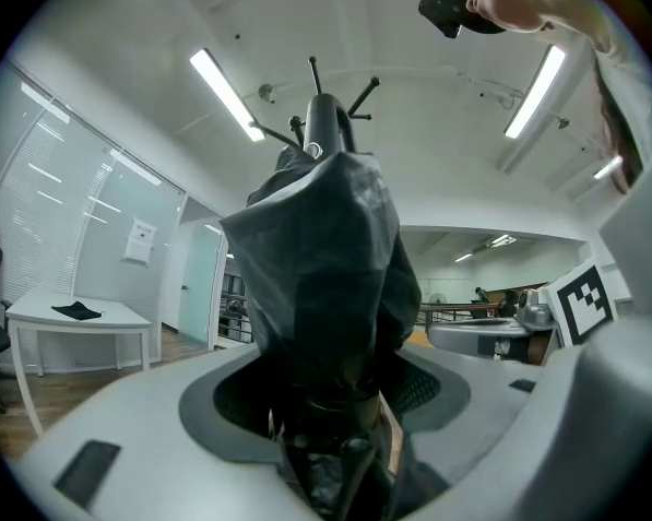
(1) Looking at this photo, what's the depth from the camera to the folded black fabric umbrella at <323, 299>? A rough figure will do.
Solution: 65mm.
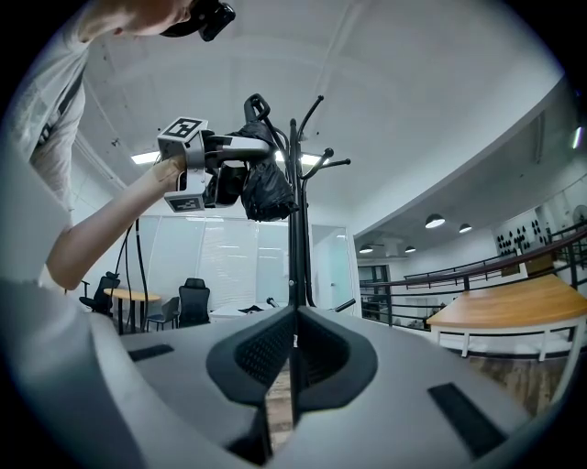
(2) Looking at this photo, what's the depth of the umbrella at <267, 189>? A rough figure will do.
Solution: 207mm.
